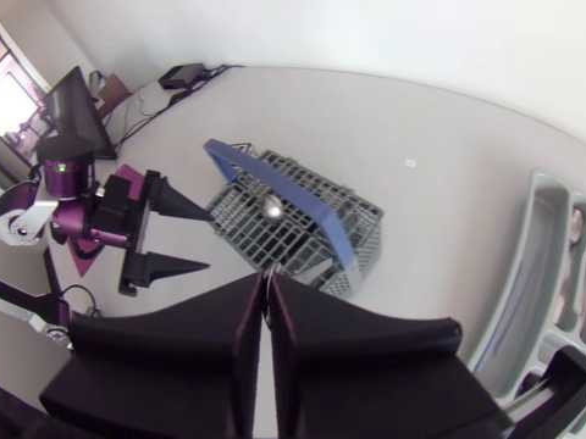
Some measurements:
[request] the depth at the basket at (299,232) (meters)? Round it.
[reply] 0.33
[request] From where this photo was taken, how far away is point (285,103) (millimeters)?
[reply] 693
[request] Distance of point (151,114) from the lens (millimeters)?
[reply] 958
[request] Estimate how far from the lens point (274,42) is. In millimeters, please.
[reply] 746
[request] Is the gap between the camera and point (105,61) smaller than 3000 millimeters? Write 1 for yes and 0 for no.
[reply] 1
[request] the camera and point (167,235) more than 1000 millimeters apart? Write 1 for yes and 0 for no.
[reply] 0
